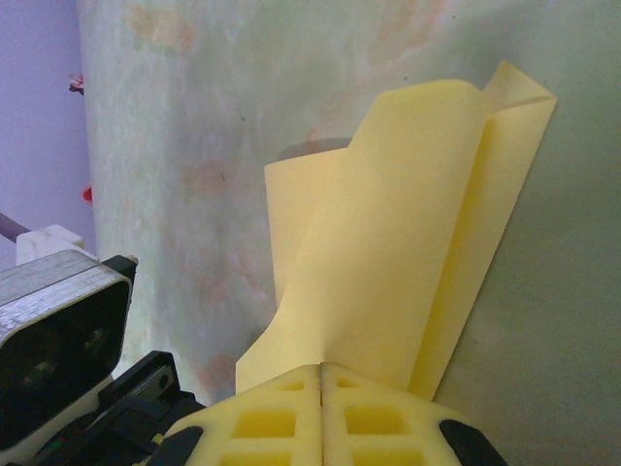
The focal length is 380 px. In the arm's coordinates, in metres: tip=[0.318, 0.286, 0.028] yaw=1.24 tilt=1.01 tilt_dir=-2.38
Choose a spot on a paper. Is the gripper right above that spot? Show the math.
Paper: at (365, 225)
Where the gripper would land: (365, 366)
Offset right in the picture ≈ 0.006 m
Offset up in the picture ≈ 0.038 m
Picture right, in the arm's axes = (cos(yaw), sin(yaw)) = (cos(1.24), sin(1.24)) = (0.325, 0.946)
Picture up, in the arm's axes = (-sin(yaw), cos(yaw)) = (-0.946, 0.325)
Move = offset right × picture right + offset up × picture up = 0.006 × (0.325, 0.946) + 0.038 × (-0.946, 0.325) = (-0.034, 0.018) m
Target = tip + move = (0.318, 0.286) + (-0.034, 0.018) = (0.284, 0.304) m
Length of the move = √((-0.034)² + 0.018²) = 0.038 m
Lined up (within 0.02 m)? 0.038 ≥ 0.02, so no
